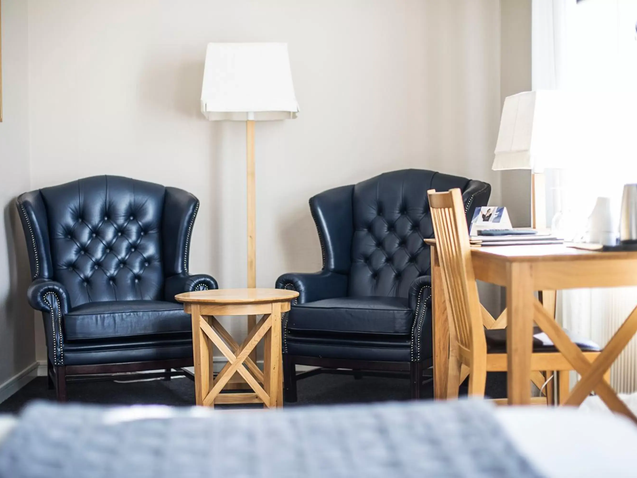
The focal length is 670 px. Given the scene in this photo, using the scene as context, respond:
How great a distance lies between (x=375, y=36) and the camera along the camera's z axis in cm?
412

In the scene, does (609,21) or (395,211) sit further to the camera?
(395,211)

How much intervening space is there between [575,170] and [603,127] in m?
0.51

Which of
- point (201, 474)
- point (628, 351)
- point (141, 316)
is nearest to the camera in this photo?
point (201, 474)

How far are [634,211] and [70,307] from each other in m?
2.48

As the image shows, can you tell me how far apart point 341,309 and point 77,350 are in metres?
1.25

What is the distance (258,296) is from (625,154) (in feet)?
5.37

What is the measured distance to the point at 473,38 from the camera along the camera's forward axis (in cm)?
410

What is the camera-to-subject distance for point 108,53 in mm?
4077

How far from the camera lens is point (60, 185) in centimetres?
381

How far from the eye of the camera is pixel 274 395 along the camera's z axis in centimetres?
296

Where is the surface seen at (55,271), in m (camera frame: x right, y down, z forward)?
(-1.42, 0.18, 3.62)

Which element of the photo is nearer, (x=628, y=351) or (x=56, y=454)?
(x=56, y=454)

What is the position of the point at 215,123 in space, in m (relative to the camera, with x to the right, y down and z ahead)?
(-0.63, -0.71, 4.12)

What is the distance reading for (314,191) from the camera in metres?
4.13

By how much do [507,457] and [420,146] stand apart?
3498 millimetres

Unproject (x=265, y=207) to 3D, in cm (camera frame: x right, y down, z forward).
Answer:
(-33, -20, 415)

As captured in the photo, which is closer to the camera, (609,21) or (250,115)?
(609,21)

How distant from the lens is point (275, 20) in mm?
4101

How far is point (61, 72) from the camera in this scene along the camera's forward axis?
4073 millimetres

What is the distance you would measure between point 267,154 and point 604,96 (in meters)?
2.13

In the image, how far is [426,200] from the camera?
3.66m

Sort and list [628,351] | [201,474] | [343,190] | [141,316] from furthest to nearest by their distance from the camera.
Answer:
1. [343,190]
2. [141,316]
3. [628,351]
4. [201,474]
